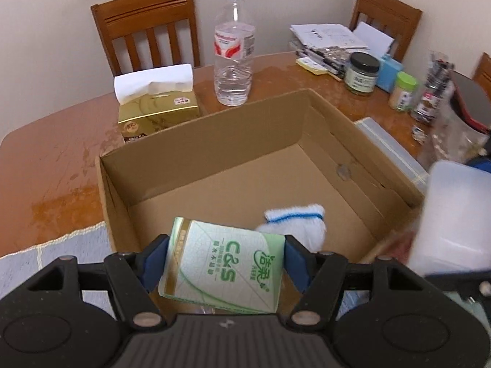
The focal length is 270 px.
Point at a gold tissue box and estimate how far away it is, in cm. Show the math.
Pixel: (144, 116)
Endpoints: (118, 125), (195, 97)
Span in pixels = √((195 − 118)² + (125 − 97)²) = 82 px
Real span ≈ 13.2 cm
Distance from the camera = focal length × real span ÷ span in pixels = 270 × 13.2 ÷ 82 = 43.5 cm
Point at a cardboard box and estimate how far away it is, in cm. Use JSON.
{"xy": [284, 150], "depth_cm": 41.6}
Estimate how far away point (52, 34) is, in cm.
76.6
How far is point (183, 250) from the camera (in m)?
0.129
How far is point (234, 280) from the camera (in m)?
0.123
